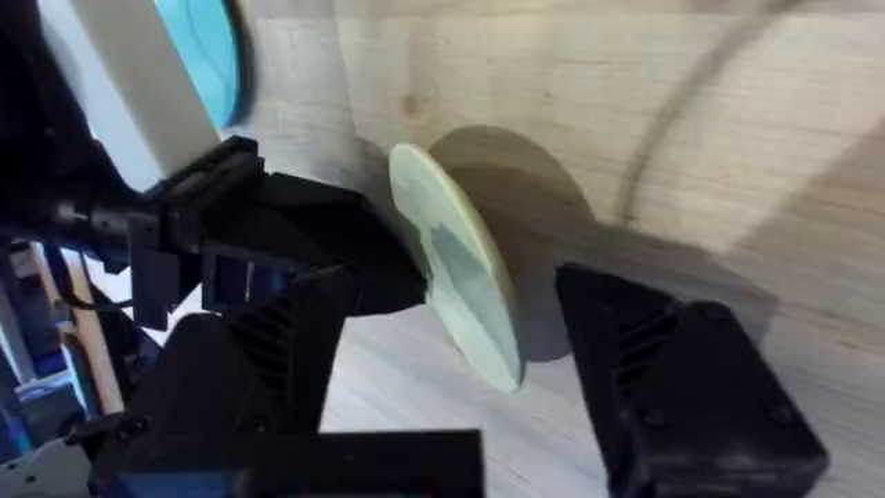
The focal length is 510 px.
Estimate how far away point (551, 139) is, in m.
0.201
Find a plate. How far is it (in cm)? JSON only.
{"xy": [457, 263], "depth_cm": 20.5}
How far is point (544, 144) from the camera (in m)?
0.203
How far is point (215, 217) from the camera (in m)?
0.220
